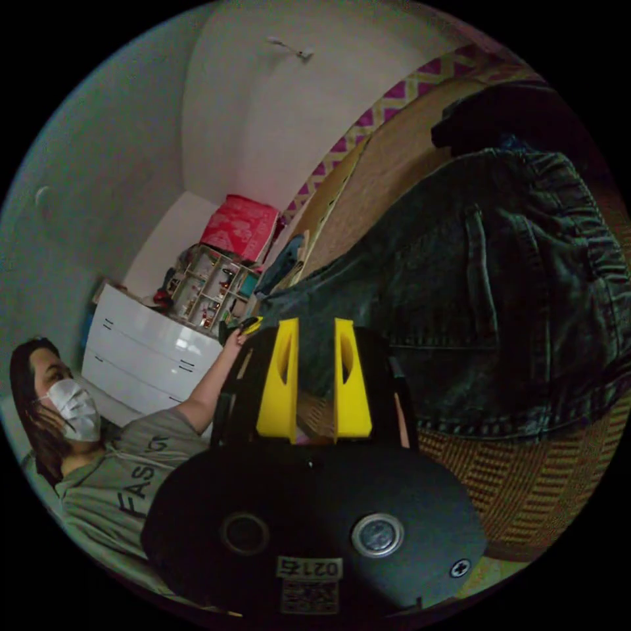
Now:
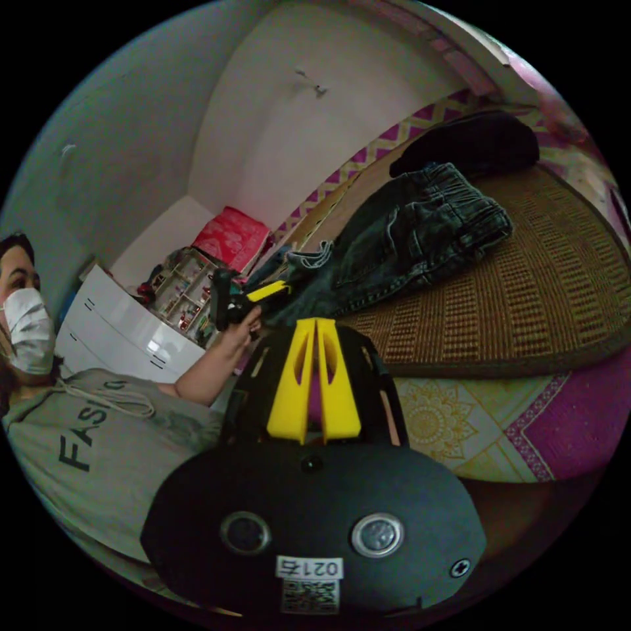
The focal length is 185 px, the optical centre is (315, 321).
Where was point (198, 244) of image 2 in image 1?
[206, 240]
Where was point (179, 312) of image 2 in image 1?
[199, 311]
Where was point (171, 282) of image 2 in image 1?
[187, 283]
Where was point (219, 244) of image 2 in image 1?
[228, 235]
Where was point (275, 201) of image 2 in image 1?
[279, 180]
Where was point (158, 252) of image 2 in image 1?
[167, 255]
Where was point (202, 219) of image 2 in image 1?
[205, 212]
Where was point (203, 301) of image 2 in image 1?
[222, 296]
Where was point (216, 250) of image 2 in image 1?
[226, 242]
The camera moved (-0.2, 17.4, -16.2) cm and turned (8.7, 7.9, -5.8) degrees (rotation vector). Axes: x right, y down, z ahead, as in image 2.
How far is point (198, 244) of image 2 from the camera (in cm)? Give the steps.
Same point in image 1: (206, 240)
Lens distortion: too large to triangulate
Depth ≈ 254.3 cm
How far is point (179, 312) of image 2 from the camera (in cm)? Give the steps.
Same point in image 1: (199, 311)
Lens distortion: too large to triangulate
Depth ≈ 265.0 cm
